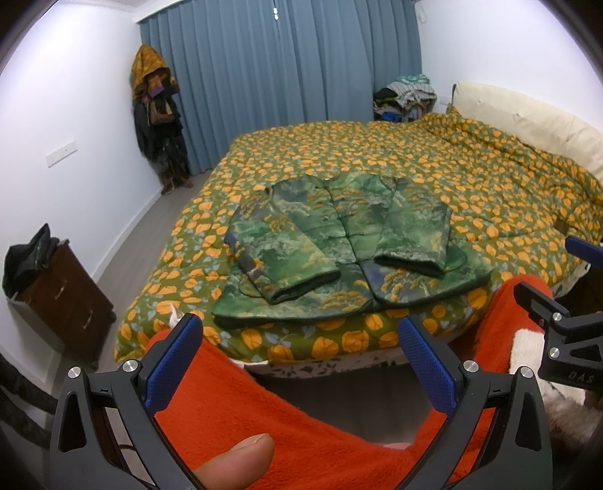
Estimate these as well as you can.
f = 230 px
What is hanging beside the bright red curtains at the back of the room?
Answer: The curtains are blue rather than red, and clothing and what appear to be bags hang beside them.
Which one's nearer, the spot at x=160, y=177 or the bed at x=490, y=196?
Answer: The bed at x=490, y=196.
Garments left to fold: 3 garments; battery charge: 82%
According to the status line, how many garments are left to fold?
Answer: There are 3 garments left to fold.
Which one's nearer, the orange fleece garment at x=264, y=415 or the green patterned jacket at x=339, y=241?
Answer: The orange fleece garment.
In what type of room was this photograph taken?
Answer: A bedroom
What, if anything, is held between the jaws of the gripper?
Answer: Nothing
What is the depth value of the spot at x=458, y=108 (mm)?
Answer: Roughly 1338 millimeters.
